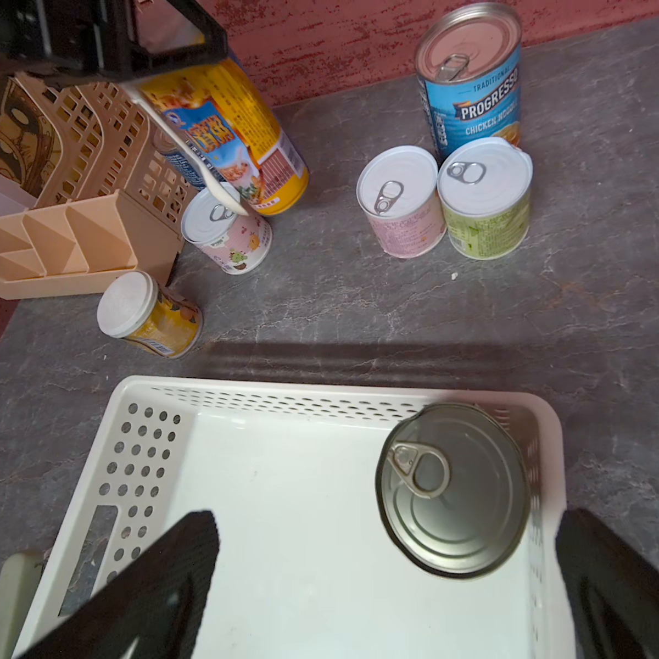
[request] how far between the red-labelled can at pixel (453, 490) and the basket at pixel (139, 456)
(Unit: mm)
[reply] 282
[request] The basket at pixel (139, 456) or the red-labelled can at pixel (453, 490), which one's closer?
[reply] red-labelled can
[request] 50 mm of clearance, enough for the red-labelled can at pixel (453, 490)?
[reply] No.
